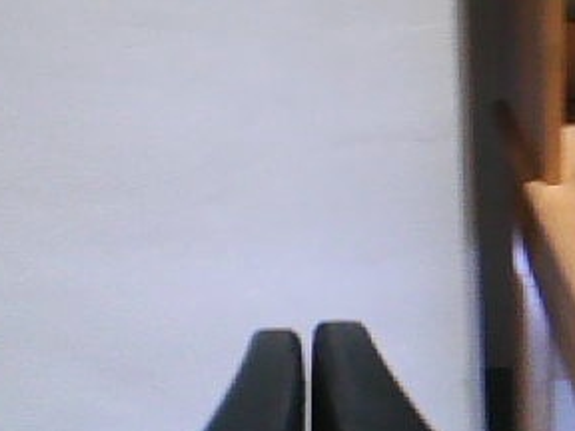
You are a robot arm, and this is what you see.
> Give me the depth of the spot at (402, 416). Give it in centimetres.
9.7 cm
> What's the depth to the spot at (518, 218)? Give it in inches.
33.0 in
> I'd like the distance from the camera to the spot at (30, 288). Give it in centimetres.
86.1 cm
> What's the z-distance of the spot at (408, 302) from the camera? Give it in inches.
33.1 in
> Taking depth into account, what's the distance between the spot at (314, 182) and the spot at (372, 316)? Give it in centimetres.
13.0 cm
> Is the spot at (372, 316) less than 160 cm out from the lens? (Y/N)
Y
